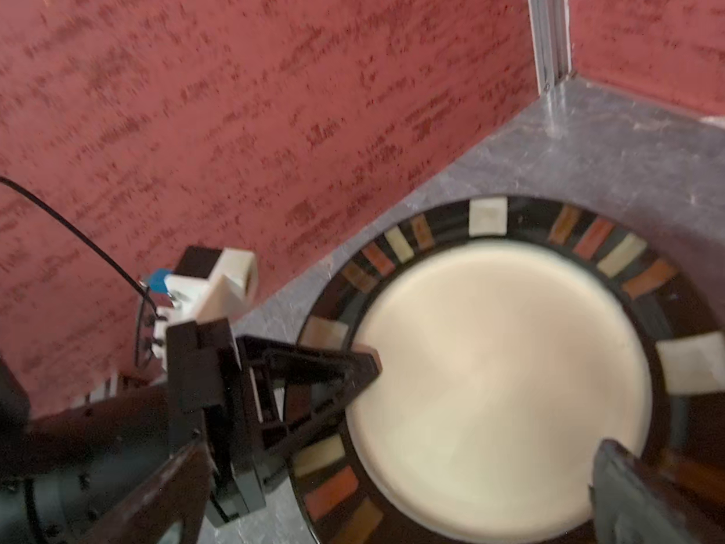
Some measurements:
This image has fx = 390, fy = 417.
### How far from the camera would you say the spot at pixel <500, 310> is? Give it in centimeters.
23.5 centimeters, roughly.

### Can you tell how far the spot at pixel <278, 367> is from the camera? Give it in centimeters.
I'd say 23.3 centimeters.

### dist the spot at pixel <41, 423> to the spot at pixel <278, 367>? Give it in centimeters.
Best guess: 10.3 centimeters.

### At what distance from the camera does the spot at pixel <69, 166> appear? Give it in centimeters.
40.0 centimeters from the camera.

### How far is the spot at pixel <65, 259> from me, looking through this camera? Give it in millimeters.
448 millimeters, roughly.

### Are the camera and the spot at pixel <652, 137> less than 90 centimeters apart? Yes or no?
yes

